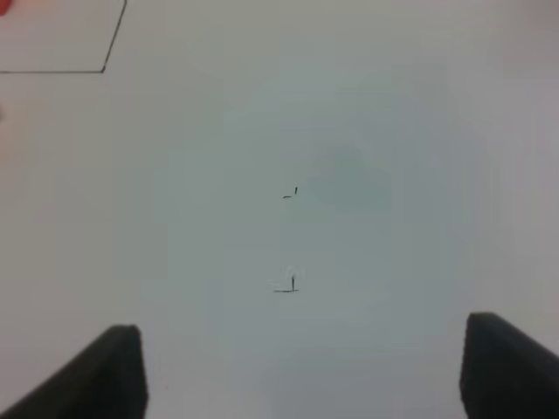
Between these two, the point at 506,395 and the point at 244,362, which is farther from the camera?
the point at 244,362

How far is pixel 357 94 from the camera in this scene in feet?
1.594

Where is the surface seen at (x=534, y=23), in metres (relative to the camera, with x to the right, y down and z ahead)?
(0.255, -0.189, 0.529)

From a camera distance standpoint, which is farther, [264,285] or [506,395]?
[264,285]

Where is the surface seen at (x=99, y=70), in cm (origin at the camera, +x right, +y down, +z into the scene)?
(-17.8, -14.2, 52.9)

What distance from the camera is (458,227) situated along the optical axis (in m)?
0.398

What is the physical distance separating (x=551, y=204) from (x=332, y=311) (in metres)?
0.190

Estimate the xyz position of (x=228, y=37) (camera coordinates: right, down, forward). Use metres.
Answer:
(-0.051, -0.181, 0.545)

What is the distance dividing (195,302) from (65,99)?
26.3 centimetres

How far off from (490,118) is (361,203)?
146 millimetres

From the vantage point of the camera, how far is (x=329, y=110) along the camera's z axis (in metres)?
0.478

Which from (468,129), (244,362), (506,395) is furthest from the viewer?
(468,129)

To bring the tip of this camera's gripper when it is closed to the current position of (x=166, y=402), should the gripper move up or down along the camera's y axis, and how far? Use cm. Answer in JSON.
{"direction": "down", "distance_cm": 9.0}

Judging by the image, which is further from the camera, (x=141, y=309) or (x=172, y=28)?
(x=172, y=28)

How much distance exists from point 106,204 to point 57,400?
363 millimetres

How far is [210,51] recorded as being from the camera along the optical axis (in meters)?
0.533

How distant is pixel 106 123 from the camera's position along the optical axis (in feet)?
1.593

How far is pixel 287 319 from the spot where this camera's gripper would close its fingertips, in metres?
0.248

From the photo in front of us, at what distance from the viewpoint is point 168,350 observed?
35.6 centimetres

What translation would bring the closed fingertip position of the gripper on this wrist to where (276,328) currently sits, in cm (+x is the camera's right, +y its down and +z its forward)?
(-0.5, 4.9, 24.1)

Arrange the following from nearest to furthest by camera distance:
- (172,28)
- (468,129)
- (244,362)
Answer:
(244,362)
(468,129)
(172,28)

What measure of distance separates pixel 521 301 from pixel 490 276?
0.026 metres

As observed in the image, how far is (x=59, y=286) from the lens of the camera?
0.390 metres

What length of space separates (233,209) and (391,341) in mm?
158

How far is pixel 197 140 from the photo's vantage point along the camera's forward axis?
46.6cm

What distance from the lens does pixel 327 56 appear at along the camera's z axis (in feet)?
1.702

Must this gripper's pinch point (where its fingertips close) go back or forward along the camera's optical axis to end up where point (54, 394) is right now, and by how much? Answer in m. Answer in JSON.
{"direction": "back", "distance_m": 0.032}
